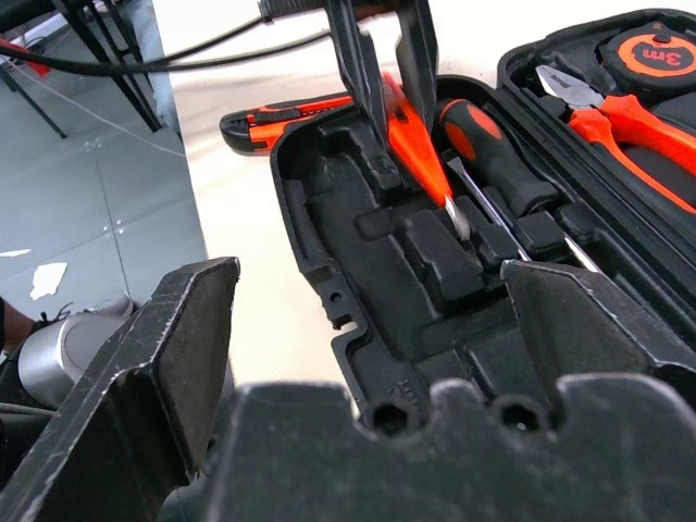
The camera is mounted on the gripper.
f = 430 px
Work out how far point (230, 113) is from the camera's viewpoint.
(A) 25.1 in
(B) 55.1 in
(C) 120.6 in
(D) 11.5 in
D

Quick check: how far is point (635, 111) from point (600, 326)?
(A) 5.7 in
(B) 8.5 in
B

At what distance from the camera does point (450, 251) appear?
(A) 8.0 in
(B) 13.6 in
A

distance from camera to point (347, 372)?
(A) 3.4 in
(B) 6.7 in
B

